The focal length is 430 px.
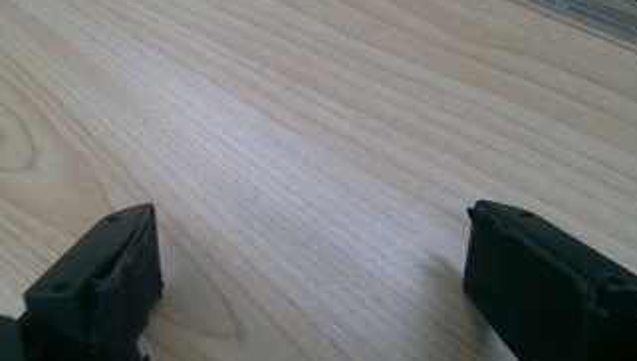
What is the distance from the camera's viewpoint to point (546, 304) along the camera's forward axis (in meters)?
0.072

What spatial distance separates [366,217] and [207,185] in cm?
4.4

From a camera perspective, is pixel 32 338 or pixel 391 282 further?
pixel 391 282

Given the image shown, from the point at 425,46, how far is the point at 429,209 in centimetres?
6.2

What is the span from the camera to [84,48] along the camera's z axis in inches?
5.51

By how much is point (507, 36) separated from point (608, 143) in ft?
0.160

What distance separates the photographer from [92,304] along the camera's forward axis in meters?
0.061

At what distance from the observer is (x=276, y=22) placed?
153 millimetres

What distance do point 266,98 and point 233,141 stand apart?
1.9cm

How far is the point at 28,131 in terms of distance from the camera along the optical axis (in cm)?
12.1

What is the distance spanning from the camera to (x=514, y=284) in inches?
3.10

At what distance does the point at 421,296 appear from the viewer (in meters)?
0.106

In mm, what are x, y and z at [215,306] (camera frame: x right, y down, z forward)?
(-25, 30, 99)

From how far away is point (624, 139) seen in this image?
137mm

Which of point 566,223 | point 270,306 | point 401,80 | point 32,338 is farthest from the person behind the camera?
point 401,80

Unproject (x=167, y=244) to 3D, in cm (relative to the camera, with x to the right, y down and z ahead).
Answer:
(-3.8, 1.6, 10.6)

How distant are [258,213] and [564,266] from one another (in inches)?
2.73

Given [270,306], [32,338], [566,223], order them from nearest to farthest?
[32,338], [270,306], [566,223]

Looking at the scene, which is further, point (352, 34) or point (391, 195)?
point (352, 34)

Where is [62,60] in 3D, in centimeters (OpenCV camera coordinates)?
(-8.5, -4.0, 13.6)

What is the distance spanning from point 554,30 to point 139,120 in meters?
0.144

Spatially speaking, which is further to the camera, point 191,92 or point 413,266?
point 191,92

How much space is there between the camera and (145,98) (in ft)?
0.428
